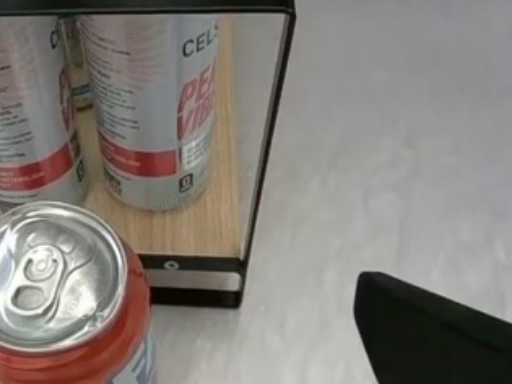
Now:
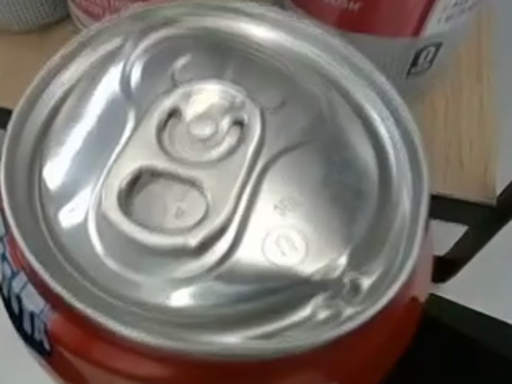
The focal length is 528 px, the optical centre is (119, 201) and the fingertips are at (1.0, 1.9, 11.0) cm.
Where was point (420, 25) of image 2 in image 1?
[175, 168]
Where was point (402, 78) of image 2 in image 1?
[178, 195]
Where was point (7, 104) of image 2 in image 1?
out of view
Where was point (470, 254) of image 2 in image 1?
[244, 287]
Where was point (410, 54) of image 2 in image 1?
[176, 182]
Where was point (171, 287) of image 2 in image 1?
[35, 330]
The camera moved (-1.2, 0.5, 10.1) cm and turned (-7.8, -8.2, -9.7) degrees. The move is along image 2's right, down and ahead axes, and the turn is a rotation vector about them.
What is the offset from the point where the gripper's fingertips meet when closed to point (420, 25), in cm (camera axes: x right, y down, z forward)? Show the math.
Match in image 1: (175, 168)
Lens distortion: small
Without the rotation = (175, 168) rotated by (7.8, 8.2, 9.7) degrees = (266, 110)
Parallax in x = 266 - 420 = -154 px
Pixels from centre = 266 - 119 = 147 px
Depth = (focal length * move right - pixels from centre * move ahead) / parallax = (528 * (-1.2) - 147 * 10.1) / (-154) = (-633.6 - 1484.7) / (-154) = -2118.3 / (-154) = 13.8 cm
Right of the camera = (x - centre x) * depth / focal length = (420 - 119) * 13.8 / 528 = 7.9 cm
Down from the camera = (y - centre y) * depth / focal length = (25 - 201) * 13.8 / 528 = -4.6 cm
Offset = (right, down, depth) - fingertips = (7.9, -4.6, 13.8) - (1.0, 1.9, 11.0) = (6.9, -6.5, 2.8) cm
Would closing now pinch that exact spot? no
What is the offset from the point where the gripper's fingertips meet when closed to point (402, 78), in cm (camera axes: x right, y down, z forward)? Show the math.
Match in image 1: (178, 195)
Lens distortion: small
Without the rotation = (178, 195) rotated by (7.8, 8.2, 9.7) degrees = (263, 139)
Parallax in x = 263 - 402 = -139 px
Pixels from centre = 263 - 119 = 144 px
Depth = (focal length * move right - pixels from centre * move ahead) / parallax = (528 * (-1.2) - 144 * 10.1) / (-139) = (-633.6 - 1454.4) / (-139) = -2088 / (-139) = 15.0 cm
Right of the camera = (x - centre x) * depth / focal length = (402 - 119) * 15.0 / 528 = 8.0 cm
Down from the camera = (y - centre y) * depth / focal length = (78 - 201) * 15.0 / 528 = -3.5 cm
Offset = (right, down, depth) - fingertips = (8.0, -3.5, 15.0) - (1.0, 1.9, 11.0) = (7.0, -5.4, 4.0) cm
Would closing now pinch that exact spot? no
